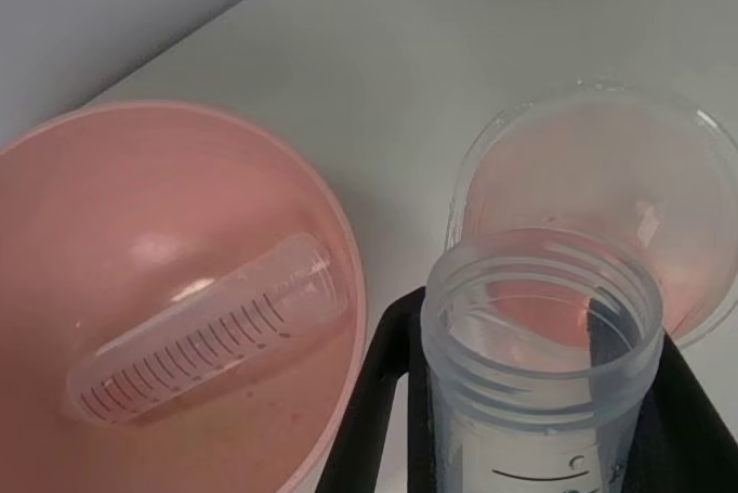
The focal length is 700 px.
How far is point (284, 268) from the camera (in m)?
0.236
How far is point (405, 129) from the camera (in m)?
0.310
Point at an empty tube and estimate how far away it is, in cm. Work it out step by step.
Location: (202, 332)
Opposite edges: (183, 299), (224, 373)
Apparent size = sqrt((224 - 183)^2 + (373 - 299)^2) = 85 px
Physical size ≈ 2.9 cm
Distance from the camera = focal length * physical size / apparent size = 700 * 2.9 / 85 = 23.9 cm
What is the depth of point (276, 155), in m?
0.224
